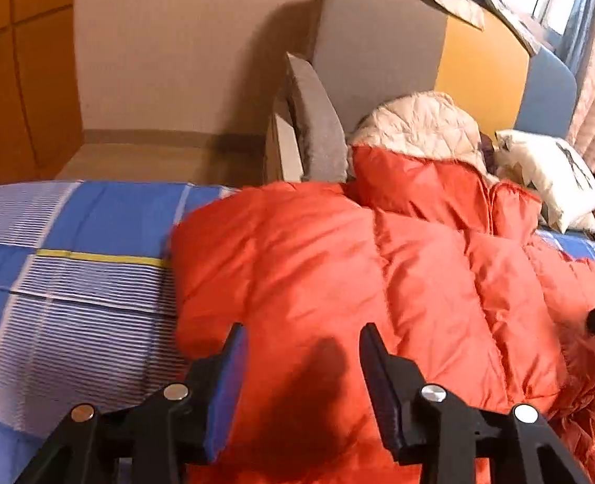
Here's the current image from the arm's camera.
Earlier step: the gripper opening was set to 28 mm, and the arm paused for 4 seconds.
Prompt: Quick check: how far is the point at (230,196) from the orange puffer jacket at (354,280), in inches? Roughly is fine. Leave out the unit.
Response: 4

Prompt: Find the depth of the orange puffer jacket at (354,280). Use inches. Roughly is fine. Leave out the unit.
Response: 7

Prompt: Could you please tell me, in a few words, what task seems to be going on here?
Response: Handling or folding a garment

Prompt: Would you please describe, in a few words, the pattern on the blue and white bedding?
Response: Plaid, with checks and stripes

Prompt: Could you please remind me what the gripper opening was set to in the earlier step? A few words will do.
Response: 28 mm

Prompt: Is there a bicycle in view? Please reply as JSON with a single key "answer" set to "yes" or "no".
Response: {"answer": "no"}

